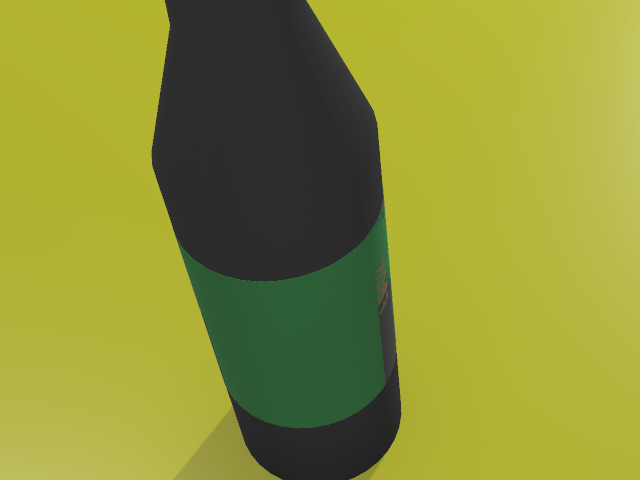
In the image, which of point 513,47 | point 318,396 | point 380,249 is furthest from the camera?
point 513,47

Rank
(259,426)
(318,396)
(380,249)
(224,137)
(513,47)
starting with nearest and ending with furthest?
(224,137) → (380,249) → (318,396) → (259,426) → (513,47)

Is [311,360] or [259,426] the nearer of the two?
[311,360]

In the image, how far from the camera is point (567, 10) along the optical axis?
0.50 m

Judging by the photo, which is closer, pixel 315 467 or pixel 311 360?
pixel 311 360

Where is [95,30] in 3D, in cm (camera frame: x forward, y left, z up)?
(53.0, 12.4, 11.6)

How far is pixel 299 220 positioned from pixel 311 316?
38 millimetres

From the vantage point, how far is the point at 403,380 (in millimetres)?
360

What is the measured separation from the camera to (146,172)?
1.476ft

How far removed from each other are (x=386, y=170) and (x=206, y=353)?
12.1cm

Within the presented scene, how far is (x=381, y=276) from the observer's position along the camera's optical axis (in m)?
0.28

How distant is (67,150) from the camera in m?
0.47

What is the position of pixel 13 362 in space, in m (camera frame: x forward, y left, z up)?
(0.385, 0.123, -0.049)

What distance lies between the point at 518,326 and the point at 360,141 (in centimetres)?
15.9

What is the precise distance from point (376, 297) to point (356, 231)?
0.04 meters

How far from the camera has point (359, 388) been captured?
298 mm

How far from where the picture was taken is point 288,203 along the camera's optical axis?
0.755ft

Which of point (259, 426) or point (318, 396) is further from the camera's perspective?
point (259, 426)

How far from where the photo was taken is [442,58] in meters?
0.48

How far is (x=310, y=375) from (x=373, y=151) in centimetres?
7.6

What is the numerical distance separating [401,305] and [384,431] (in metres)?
0.07

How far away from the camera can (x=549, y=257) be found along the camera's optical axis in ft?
1.28

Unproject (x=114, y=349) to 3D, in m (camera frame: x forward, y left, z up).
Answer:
(0.384, 0.082, -0.044)
